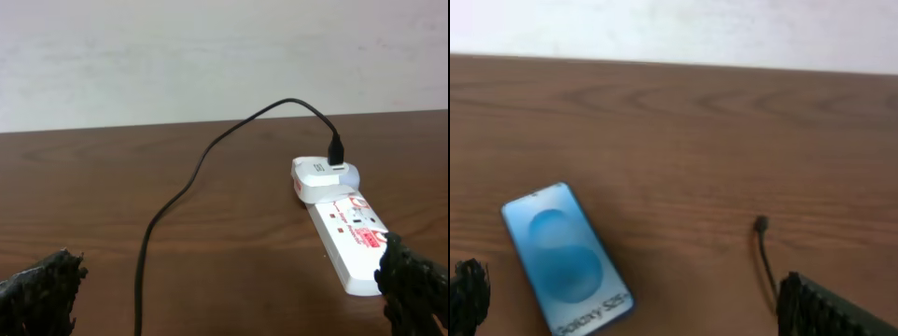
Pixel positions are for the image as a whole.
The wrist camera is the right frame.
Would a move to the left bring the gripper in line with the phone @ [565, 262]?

yes

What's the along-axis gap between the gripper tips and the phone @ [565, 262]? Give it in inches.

6.6 in

